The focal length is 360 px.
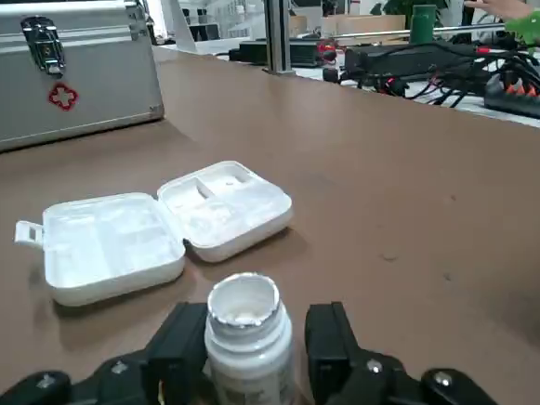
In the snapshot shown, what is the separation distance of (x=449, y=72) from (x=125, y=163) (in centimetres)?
56.7

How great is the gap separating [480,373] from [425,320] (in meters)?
0.034

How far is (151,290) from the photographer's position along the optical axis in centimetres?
21.6

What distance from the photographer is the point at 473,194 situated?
0.950ft

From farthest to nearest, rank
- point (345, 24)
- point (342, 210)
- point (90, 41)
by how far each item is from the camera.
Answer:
point (345, 24)
point (90, 41)
point (342, 210)

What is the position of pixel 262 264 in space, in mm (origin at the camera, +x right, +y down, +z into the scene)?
(-5, 39, 230)

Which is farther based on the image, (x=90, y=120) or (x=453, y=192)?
(x=90, y=120)

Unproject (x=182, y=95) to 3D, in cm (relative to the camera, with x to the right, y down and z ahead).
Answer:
(-16.4, -20.2, 68.3)

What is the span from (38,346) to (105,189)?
0.603 ft

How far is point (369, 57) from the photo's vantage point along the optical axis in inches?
26.47

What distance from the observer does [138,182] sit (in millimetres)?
353

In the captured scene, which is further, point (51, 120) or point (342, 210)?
point (51, 120)

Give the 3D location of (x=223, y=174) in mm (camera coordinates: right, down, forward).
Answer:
(-40, -25, 315)

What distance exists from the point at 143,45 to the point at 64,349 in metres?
0.418

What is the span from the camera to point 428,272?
0.694 feet

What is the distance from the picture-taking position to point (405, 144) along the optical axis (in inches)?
15.55

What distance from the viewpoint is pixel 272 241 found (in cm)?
25.1

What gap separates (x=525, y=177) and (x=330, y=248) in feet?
0.673

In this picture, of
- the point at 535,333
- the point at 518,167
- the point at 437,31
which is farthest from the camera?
the point at 437,31

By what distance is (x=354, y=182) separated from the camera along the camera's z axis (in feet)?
1.059

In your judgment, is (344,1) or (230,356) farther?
(344,1)

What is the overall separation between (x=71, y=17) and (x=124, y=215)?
31.1 centimetres

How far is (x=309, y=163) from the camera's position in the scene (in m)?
0.366
